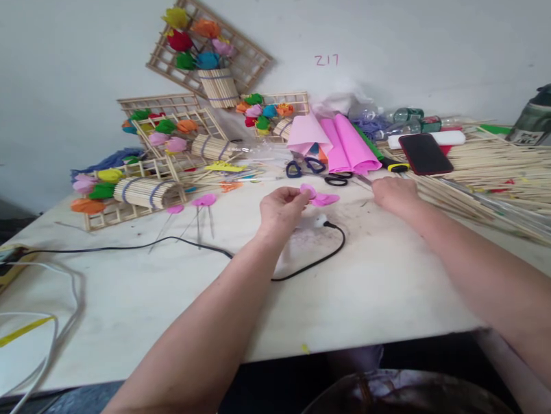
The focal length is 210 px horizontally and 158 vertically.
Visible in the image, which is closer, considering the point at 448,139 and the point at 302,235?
the point at 302,235

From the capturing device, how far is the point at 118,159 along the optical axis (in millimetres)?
720

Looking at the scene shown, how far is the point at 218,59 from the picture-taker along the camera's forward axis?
0.504 meters

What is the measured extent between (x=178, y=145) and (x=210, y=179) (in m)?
0.129

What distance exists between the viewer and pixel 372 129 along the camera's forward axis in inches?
21.47

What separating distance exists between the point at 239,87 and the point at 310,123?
25.5 cm

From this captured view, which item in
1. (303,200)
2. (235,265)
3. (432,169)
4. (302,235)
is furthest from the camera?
(432,169)

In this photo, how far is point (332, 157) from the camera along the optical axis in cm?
48.0

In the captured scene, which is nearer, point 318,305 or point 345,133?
point 318,305

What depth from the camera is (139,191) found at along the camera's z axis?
1.577ft

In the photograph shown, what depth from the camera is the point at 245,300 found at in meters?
0.258

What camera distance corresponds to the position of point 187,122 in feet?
1.844

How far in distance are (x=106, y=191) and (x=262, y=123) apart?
1.306 feet

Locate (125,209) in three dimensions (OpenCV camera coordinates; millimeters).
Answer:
(-320, 2, 533)

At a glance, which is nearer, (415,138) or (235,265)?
(235,265)

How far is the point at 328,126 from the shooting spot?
558mm

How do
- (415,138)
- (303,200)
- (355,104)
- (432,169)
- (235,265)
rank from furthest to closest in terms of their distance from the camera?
(355,104), (415,138), (432,169), (303,200), (235,265)

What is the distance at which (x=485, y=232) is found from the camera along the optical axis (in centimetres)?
29.6

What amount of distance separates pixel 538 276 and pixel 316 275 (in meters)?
0.239

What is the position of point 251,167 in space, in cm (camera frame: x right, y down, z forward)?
(-6.0, -13.8, 57.0)

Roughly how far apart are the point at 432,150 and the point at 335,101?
0.992 feet

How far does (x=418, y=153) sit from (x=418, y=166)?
0.164ft

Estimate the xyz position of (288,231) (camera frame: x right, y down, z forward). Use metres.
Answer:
(0.019, 0.041, 0.283)
